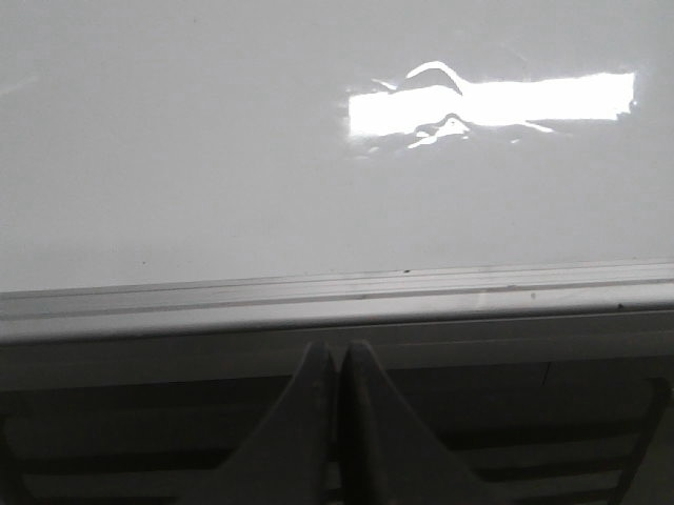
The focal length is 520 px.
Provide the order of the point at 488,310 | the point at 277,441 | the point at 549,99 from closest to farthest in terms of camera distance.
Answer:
the point at 277,441, the point at 488,310, the point at 549,99

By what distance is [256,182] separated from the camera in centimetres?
21.9

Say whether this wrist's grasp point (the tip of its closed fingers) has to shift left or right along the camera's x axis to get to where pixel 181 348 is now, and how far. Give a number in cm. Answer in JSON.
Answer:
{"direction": "left", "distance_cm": 6.0}

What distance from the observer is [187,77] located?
229 millimetres

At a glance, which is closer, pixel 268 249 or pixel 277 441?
pixel 277 441

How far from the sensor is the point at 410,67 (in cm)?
23.3

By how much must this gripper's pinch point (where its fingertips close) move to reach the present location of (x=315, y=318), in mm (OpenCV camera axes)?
(-8, 1, 87)

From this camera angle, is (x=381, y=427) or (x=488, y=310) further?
(x=488, y=310)

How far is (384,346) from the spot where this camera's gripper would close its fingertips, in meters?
0.094

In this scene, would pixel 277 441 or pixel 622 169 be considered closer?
pixel 277 441

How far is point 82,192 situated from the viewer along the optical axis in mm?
216

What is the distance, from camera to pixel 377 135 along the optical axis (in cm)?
22.5

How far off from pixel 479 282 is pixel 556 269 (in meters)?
0.033

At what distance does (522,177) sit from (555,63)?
2.24 inches

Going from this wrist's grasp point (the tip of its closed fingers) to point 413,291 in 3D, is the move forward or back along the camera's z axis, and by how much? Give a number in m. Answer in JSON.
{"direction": "forward", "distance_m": 0.094}

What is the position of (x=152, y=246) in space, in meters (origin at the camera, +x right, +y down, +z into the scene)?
(-0.075, 0.006, 0.211)

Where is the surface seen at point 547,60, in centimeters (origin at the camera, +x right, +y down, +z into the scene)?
(9.4, -7.7, 23.5)

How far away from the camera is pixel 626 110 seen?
230 millimetres

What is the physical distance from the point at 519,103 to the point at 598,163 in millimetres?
42

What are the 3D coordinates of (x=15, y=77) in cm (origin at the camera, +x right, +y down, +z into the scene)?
(-14.0, -6.7, 22.7)

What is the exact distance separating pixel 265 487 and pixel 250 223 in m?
0.158

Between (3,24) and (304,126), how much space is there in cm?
14.3

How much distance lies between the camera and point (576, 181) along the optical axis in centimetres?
22.2

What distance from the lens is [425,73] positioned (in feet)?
0.763

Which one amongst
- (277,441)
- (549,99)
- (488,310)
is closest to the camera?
(277,441)

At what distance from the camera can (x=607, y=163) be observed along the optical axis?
22.4cm

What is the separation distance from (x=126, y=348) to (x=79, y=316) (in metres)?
0.023
